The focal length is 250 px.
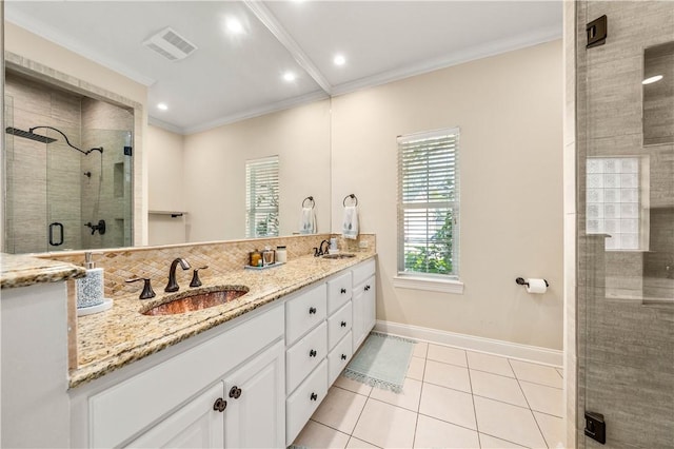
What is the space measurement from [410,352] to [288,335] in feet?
5.01

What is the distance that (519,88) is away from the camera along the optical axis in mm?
2098

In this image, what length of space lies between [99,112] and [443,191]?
96.3 inches

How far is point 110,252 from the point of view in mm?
1066

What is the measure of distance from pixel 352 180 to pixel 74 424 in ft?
8.26

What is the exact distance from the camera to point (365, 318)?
232 cm

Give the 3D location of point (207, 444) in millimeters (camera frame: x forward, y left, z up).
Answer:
(803, 419, -713)

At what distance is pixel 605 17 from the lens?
101 centimetres

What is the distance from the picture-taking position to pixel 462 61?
2.28 meters

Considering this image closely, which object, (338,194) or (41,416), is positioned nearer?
(41,416)

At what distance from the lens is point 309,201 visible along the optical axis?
2623mm

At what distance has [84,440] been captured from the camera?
1.76 ft

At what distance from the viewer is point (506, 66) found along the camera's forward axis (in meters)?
2.14

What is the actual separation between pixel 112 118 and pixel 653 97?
2260mm

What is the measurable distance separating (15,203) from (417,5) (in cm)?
249

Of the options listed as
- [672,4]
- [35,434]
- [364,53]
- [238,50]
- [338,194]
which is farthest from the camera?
[338,194]

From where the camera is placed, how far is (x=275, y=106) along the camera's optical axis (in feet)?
7.23

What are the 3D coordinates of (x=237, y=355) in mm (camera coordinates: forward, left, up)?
(911, 366, -483)

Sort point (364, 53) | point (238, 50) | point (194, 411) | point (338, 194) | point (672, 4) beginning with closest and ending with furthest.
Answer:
1. point (194, 411)
2. point (672, 4)
3. point (238, 50)
4. point (364, 53)
5. point (338, 194)

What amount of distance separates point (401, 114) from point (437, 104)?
34cm

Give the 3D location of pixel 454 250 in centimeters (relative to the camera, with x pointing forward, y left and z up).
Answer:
(238, -113, -25)

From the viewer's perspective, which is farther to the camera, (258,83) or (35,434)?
(258,83)

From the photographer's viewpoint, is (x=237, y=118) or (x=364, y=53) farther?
(x=364, y=53)
